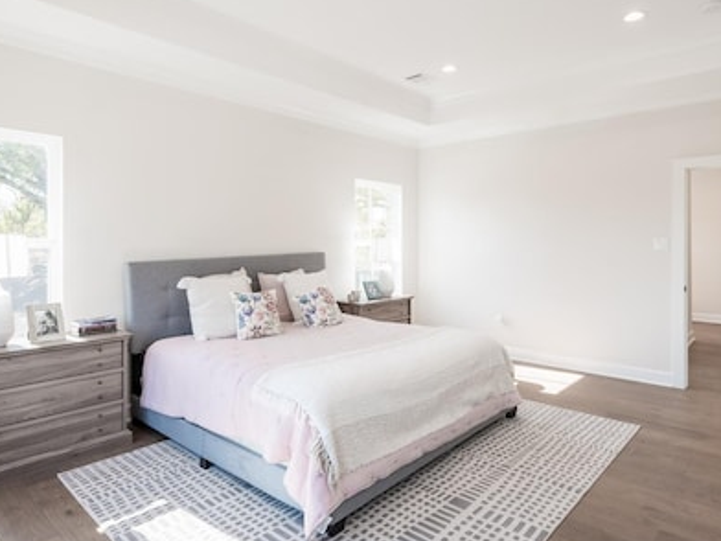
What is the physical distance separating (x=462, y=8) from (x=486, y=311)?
11.7ft

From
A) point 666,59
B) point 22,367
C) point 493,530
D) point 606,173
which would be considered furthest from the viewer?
point 606,173

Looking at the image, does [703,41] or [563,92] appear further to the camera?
[563,92]

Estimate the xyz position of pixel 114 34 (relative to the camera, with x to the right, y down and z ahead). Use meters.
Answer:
(-1.52, -1.48, 3.08)

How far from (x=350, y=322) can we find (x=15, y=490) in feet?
7.69

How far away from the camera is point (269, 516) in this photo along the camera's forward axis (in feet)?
8.59

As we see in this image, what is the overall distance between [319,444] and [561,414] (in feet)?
7.59

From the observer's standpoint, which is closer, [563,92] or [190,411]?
[190,411]

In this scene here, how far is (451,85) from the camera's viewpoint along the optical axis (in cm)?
474

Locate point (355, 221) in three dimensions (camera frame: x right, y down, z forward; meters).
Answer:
(-0.04, -0.58, 5.65)

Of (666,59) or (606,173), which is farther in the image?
(606,173)

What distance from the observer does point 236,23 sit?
3435 mm

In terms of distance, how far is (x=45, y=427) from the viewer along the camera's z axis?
3.14 metres

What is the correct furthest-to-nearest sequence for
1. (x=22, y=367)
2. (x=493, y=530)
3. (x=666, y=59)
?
(x=666, y=59), (x=22, y=367), (x=493, y=530)

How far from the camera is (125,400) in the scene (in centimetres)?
348

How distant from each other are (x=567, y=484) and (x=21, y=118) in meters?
4.02

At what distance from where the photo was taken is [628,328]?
4.73 meters

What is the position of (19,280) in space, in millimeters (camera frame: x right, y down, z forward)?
(-2265, 50, 3456)

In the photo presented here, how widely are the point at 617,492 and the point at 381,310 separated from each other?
299 centimetres

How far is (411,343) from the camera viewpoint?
11.1 feet

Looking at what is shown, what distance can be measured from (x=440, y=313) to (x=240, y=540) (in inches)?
167

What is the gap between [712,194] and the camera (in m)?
7.42

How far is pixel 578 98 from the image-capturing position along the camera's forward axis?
4.42 m
